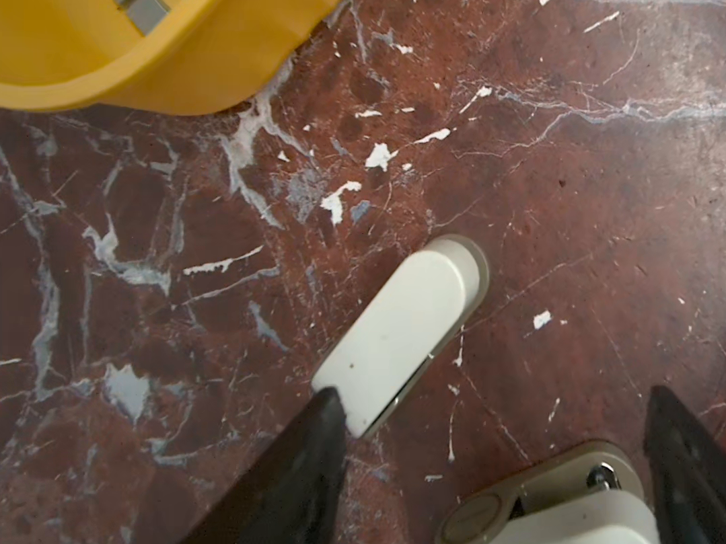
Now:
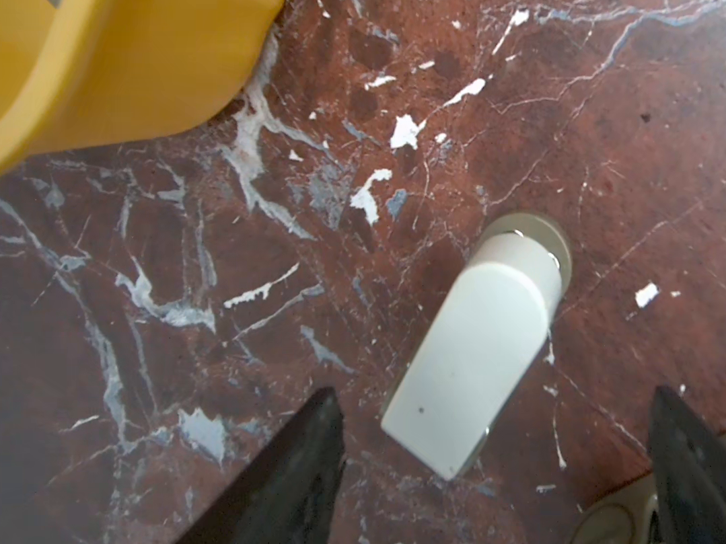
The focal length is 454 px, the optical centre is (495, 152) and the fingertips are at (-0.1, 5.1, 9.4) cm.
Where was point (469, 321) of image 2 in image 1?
[407, 294]
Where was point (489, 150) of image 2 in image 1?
[442, 183]
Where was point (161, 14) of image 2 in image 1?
[232, 24]
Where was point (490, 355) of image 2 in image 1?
[416, 324]
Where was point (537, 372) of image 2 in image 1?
[445, 372]
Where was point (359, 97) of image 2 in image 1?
[348, 122]
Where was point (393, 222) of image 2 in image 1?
[353, 226]
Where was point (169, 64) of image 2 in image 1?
[220, 60]
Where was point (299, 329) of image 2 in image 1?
[248, 304]
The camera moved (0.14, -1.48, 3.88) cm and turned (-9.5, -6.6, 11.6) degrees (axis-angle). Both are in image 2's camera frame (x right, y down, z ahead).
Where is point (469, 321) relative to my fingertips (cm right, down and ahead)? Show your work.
Match in image 1: (407, 294)
Lens distortion: small
Corrected for the turn = (407, 294) rotated by (9.5, 6.6, -11.6) degrees = (484, 223)
Parallax in y = 223 - 321 = -98 px
Pixels from centre = 223 - 152 = 71 px
Depth = (focal length * move down - pixels from centre * move ahead) / parallax = (454 * (-1.48) - 71 * 3.88) / (-98) = (-671.92 - 275.48) / (-98) = -947.4 / (-98) = 9.7 cm
Right of the camera ~ -0.5 cm
Down from the camera ~ 3.4 cm
From the fingertips = (right, down, depth) - fingertips = (-0.5, 3.4, 9.7) - (-0.1, 5.1, 9.4) = (-0.4, -1.7, 0.3) cm
If I closed now, would that point be between the fingertips? maybe
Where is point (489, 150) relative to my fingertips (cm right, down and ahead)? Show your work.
Match in image 1: (442, 183)
Lens distortion: small
Corrected for the turn = (442, 183) rotated by (9.5, 6.6, -11.6) degrees = (494, 113)
Parallax in y = 113 - 150 = -37 px
Pixels from centre = 113 - 152 = -39 px
Depth = (focal length * move down - pixels from centre * move ahead) / parallax = (454 * (-1.48) - (-39) * 3.88) / (-37) = (-671.92 - (-151.32)) / (-37) = -520.6 / (-37) = 14.1 cm
Right of the camera = (x - centre x) * depth / focal length = (489 - 495) * 14.1 / 454 = -0.2 cm
Down from the camera = (y - centre y) * depth / focal length = (150 - 152) * 14.1 / 454 = -0.1 cm
From the fingertips = (right, down, depth) - fingertips = (-0.2, -0.1, 14.1) - (-0.1, 5.1, 9.4) = (-0.1, -5.2, 4.7) cm
If I closed now, would that point be between the fingertips? no
